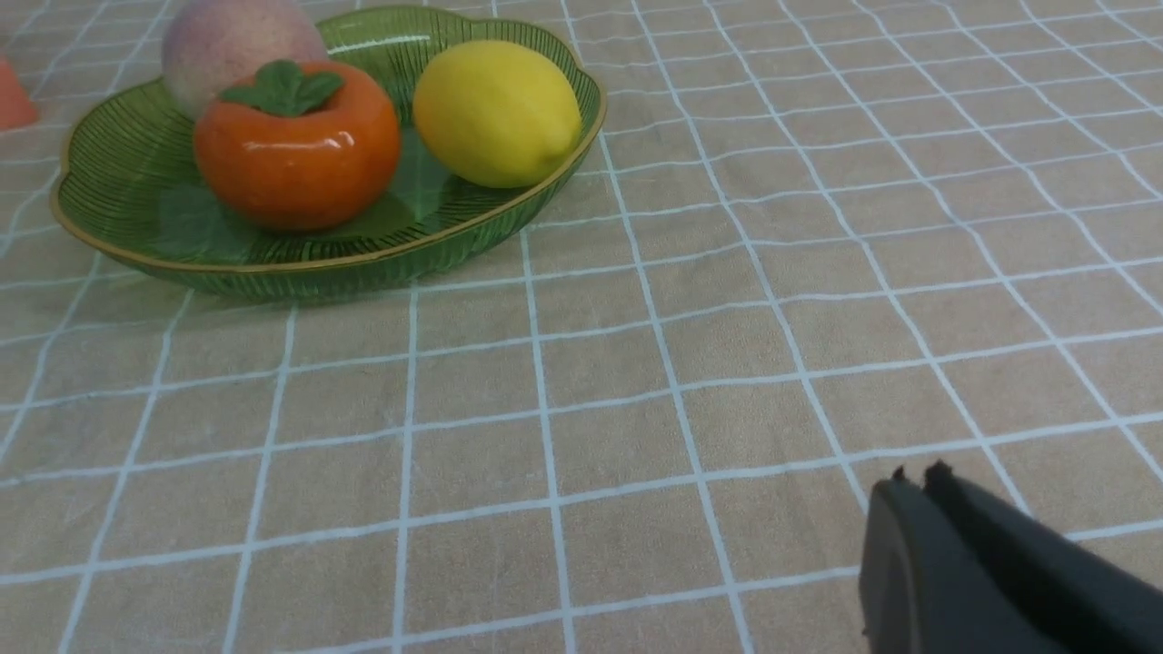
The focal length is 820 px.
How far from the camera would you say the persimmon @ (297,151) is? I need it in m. 0.336
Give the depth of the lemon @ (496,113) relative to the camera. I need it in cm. 35.2
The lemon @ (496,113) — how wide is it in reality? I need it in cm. 7.5
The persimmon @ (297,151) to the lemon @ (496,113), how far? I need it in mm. 83
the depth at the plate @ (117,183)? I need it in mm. 386
